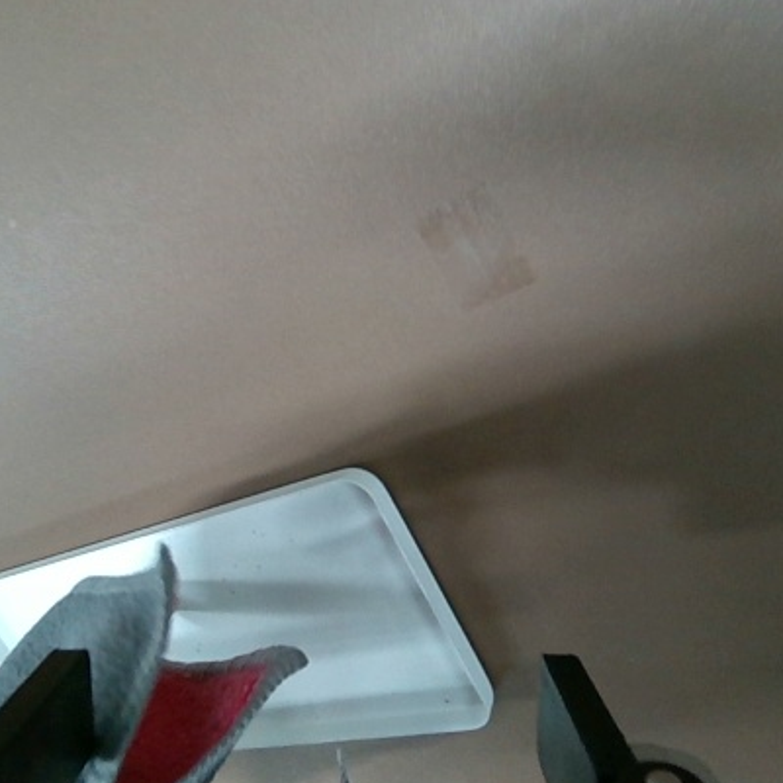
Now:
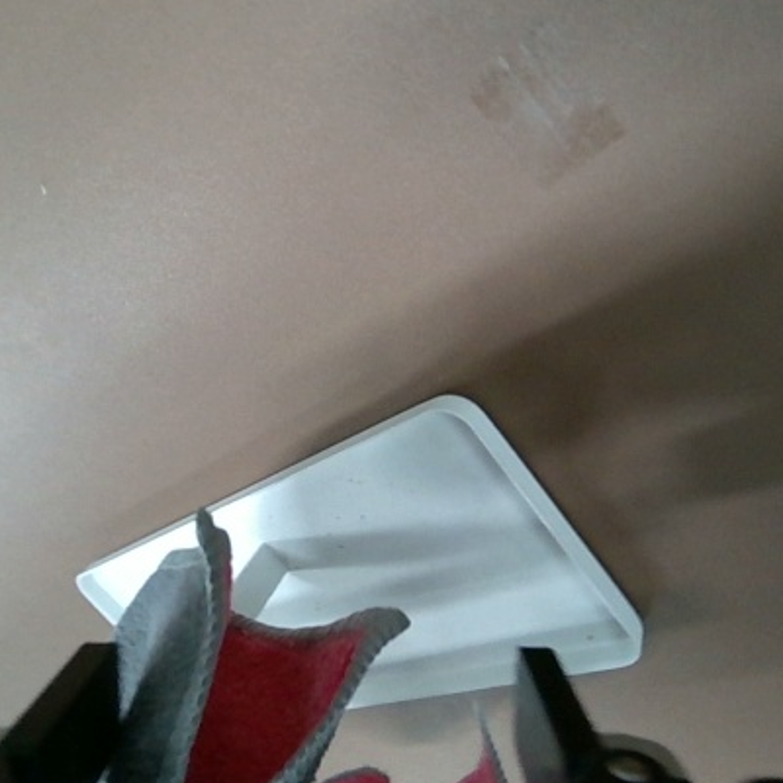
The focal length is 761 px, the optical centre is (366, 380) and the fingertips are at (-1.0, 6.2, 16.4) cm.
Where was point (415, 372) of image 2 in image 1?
[331, 445]
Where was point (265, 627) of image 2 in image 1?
[162, 658]
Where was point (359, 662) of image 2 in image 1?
[261, 691]
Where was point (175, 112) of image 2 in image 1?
[156, 184]
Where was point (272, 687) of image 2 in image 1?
[163, 713]
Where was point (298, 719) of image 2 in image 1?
[190, 742]
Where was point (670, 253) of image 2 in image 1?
[556, 381]
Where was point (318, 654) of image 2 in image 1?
[216, 685]
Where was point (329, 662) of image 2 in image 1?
[231, 690]
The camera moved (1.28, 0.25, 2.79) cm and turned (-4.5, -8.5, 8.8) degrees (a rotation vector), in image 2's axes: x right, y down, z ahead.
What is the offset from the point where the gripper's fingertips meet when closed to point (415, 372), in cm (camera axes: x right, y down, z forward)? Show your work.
In image 1: (331, 445)
Lens distortion: small
With the camera's turn undone = (331, 445) rotated by (4.5, 8.5, -8.8) degrees = (450, 381)
Shift in x = 450 - 415 = 35 px
Pixels from centre = 450 - 366 = 84 px
Depth = (focal length × move right - pixels from centre × move ahead) / shift = (761 × 1.28 - 84 × 2.79) / 35 = (974.08 - 234.36) / 35 = 739.72 / 35 = 21.1 cm
Right of the camera = (x - centre x) × depth / focal length = (415 - 366) × 21.1 / 761 = 1.4 cm
Down from the camera = (y - centre y) × depth / focal length = (372 - 380) × 21.1 / 761 = -0.2 cm
From the fingertips = (right, down, depth) - fingertips = (1.4, -0.2, 21.1) - (-1.0, 6.2, 16.4) = (2.4, -6.4, 4.7) cm
Would closing now pinch that exact spot? no
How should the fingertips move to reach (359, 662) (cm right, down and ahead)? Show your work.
In image 1: (261, 691)
Lens distortion: small
With the camera's turn undone = (261, 691) rotated by (4.5, 8.5, -8.8) degrees = (418, 625)
Shift in x = 418 - 359 = 59 px
Pixels from centre = 418 - 366 = 52 px
Depth = (focal length × move right - pixels from centre × move ahead) / shift = (761 × 1.28 - 52 × 2.79) / 59 = (974.08 - 145.08) / 59 = 829 / 59 = 14.1 cm
Right of the camera = (x - centre x) × depth / focal length = (359 - 366) × 14.1 / 761 = -0.1 cm
Down from the camera = (y - centre y) × depth / focal length = (662 - 380) × 14.1 / 761 = 5.2 cm
From the fingertips = (right, down, depth) - fingertips = (-0.1, 5.2, 14.1) - (-1.0, 6.2, 16.4) = (0.9, -1.0, -2.3) cm
Would closing now pinch that exact spot? maybe
